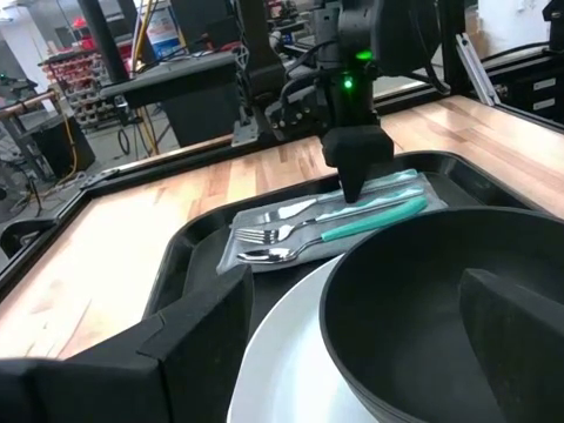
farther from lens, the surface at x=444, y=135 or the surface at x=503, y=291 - The surface at x=444, y=135.
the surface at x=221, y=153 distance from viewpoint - 0.717 m.
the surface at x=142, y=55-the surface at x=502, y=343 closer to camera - The surface at x=502, y=343.
